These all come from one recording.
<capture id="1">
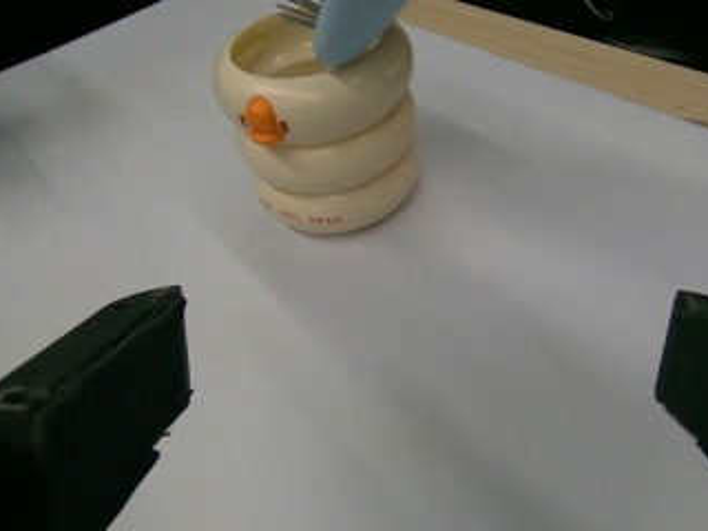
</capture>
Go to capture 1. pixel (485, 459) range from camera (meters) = 0.196
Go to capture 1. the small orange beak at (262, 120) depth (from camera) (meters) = 0.220
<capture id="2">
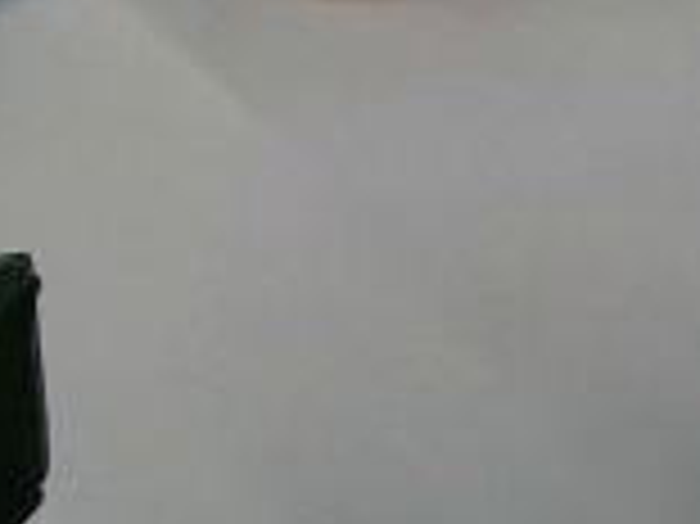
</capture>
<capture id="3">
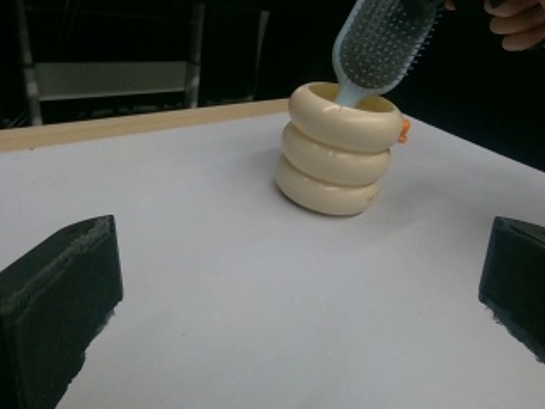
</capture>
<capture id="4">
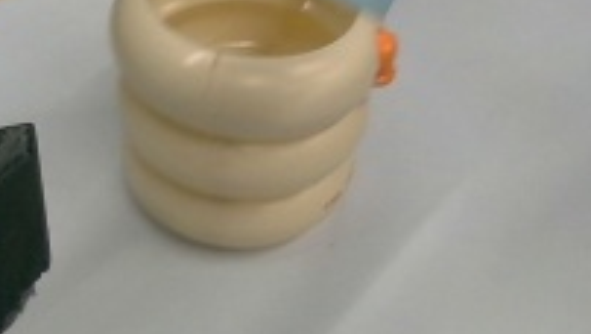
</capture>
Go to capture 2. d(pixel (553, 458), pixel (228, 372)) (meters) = 0.070
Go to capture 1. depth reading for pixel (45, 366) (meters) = 0.062
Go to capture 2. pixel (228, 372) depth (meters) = 0.212
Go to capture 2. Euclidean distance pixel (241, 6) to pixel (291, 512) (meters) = 0.161
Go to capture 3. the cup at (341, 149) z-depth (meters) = 0.307
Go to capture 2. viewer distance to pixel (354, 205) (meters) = 0.236
